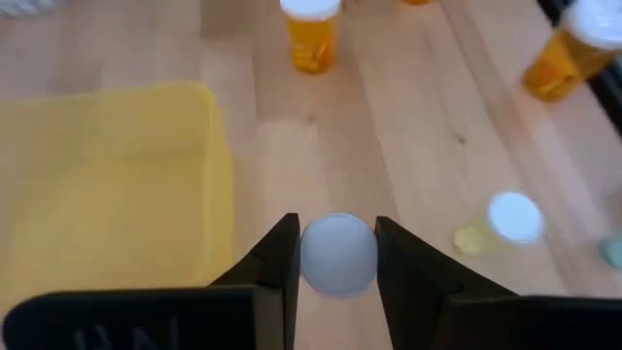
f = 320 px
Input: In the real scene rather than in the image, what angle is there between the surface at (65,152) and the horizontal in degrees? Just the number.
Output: 84
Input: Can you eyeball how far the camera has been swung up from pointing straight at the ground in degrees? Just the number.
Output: 24
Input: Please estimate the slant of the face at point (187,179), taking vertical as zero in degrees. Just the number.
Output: 89
